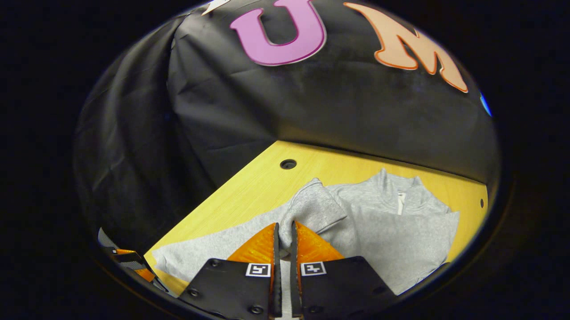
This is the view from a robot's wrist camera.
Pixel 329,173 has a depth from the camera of 374 millimeters.
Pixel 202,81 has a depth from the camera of 383 millimeters.
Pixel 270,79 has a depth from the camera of 349 millimeters.
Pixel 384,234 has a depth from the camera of 177 millimeters.
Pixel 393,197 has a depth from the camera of 237 millimeters.
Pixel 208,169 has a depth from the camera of 675 millimeters.
